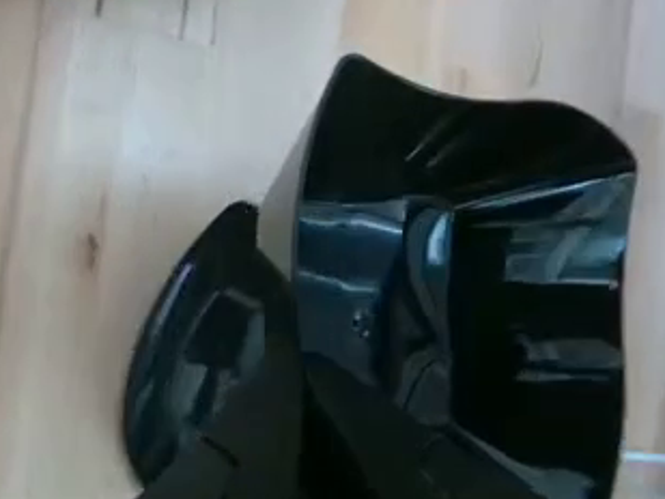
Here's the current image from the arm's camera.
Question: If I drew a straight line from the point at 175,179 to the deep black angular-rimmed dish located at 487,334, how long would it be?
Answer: roughly 12.0 cm

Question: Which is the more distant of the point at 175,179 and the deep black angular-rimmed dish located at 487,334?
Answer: the point at 175,179

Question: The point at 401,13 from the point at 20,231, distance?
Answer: roughly 15.4 cm

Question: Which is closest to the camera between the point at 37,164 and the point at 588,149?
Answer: the point at 588,149

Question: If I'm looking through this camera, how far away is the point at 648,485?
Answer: roughly 32.6 cm

